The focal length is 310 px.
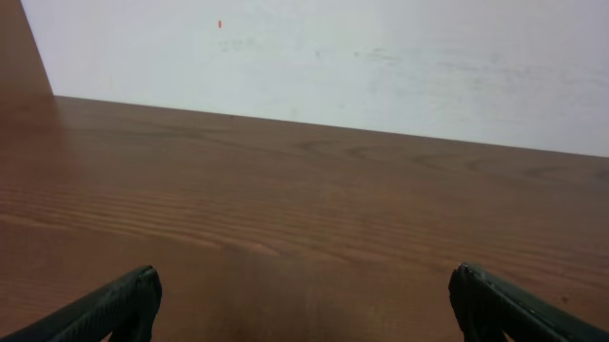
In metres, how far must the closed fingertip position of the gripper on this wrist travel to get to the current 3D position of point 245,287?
0.209

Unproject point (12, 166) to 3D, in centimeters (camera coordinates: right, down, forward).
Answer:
(-39.3, -0.7, 40.9)

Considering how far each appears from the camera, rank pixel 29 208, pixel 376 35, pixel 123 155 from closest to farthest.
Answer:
pixel 29 208, pixel 123 155, pixel 376 35

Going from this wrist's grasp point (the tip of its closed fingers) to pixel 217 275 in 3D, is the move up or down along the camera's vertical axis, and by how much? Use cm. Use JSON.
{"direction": "down", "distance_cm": 6.5}

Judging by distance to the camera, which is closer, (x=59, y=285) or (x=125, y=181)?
(x=59, y=285)

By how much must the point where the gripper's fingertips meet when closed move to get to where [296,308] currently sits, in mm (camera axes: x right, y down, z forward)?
(-8, 86, 175)

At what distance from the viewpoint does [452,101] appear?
22.45 inches

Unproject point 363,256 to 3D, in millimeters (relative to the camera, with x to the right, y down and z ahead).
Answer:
(60, 91, 329)

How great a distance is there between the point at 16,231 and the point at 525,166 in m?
0.729

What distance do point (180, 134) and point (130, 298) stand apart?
1.628 ft

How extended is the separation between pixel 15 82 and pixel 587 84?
3.369 feet

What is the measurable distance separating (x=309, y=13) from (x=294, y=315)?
460 millimetres

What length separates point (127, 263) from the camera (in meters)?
0.293

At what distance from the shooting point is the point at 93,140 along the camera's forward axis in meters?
0.490

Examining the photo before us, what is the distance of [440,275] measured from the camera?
316 mm

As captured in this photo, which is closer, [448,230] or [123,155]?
[448,230]

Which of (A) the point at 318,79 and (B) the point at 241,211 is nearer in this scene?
(B) the point at 241,211

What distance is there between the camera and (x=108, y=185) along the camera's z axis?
39.3 cm

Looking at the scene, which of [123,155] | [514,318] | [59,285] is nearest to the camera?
[514,318]

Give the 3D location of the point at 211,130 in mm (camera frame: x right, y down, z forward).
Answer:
(-171, -74, 555)

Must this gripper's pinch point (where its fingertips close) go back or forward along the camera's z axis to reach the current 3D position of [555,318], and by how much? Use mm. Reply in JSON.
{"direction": "back", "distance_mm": 31}

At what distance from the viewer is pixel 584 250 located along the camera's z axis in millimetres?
368

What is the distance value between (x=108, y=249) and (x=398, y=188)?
14.31 inches

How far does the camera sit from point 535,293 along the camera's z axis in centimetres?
30.7

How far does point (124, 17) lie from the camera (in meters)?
0.535

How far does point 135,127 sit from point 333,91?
1.179 feet

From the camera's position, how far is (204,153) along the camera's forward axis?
1.584 ft
